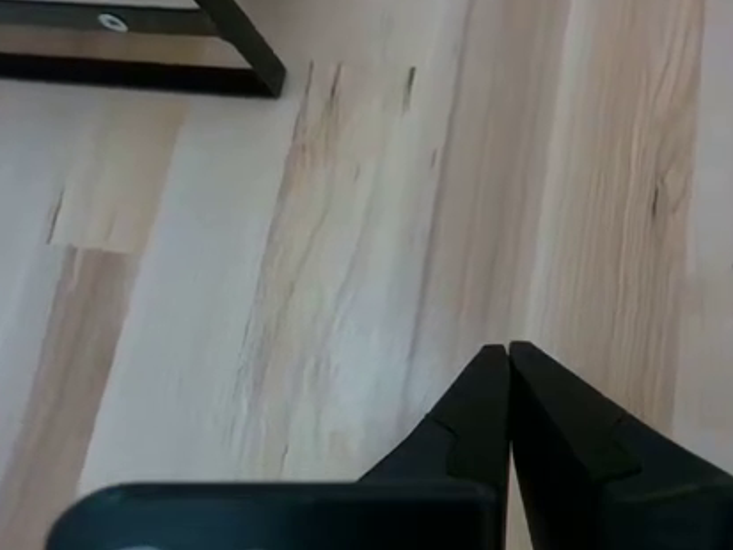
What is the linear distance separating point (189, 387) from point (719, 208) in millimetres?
176

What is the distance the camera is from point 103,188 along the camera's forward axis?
223 millimetres

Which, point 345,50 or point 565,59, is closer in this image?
point 565,59

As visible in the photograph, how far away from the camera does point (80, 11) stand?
188 mm

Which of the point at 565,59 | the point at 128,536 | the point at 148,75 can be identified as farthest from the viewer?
the point at 148,75

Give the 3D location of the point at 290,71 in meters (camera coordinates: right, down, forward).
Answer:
(-0.027, -0.074, 0.213)

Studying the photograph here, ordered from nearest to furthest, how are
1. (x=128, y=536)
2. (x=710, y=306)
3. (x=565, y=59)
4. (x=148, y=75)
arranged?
(x=128, y=536), (x=710, y=306), (x=565, y=59), (x=148, y=75)

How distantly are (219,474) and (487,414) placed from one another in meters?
0.14

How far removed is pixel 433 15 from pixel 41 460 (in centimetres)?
20.0

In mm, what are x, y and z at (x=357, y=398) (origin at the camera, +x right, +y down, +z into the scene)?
(-2, 38, 179)

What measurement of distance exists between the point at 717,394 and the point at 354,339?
0.11m

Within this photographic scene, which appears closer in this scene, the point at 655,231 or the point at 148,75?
the point at 655,231

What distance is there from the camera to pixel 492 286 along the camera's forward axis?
0.17 m

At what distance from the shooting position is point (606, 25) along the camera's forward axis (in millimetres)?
183

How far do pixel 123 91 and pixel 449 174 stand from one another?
132mm

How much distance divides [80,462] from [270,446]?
0.07 metres

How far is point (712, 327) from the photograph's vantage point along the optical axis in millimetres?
153

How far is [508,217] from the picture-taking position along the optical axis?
17.8 centimetres

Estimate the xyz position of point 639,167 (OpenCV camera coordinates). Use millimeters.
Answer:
(85, -34, 169)

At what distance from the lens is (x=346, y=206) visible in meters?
0.19

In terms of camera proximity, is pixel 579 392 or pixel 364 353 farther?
pixel 364 353

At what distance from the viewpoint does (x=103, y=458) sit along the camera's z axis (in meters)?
0.20

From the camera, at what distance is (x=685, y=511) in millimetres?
38
